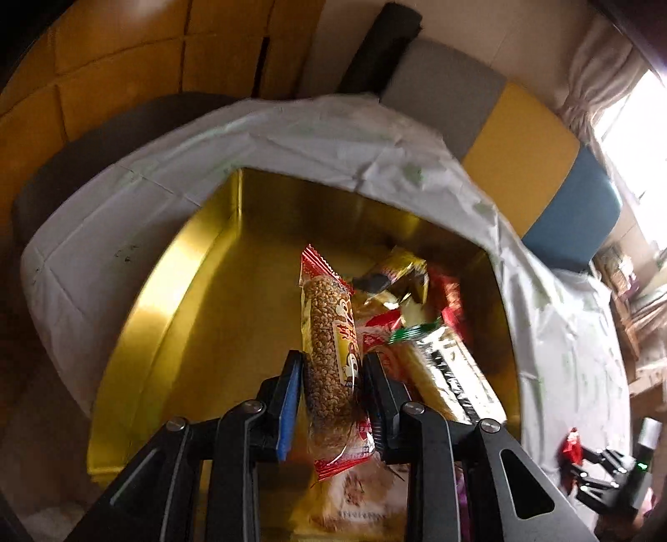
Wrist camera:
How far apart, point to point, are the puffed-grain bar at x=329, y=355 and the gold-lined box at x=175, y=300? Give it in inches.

about 5.3 in

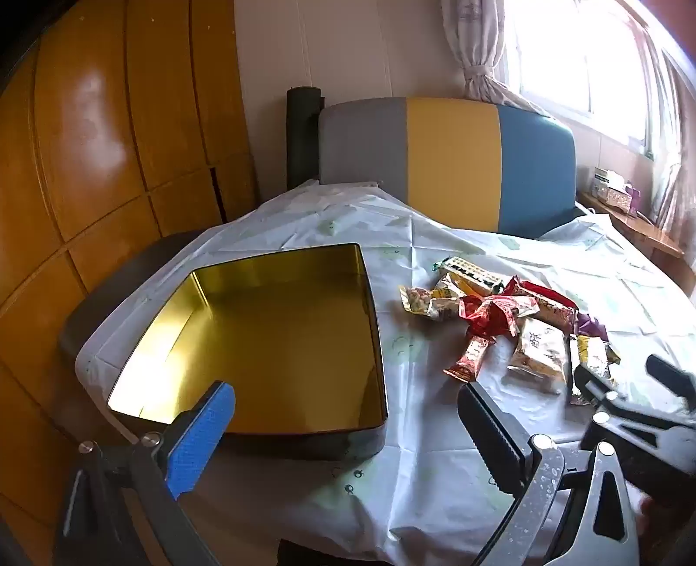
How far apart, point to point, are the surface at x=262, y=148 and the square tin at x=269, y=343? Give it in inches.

about 55.1 in

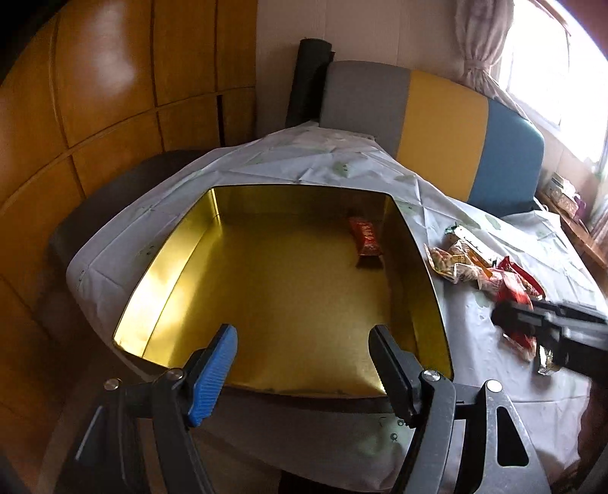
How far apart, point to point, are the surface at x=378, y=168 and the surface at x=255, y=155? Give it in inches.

about 12.1 in

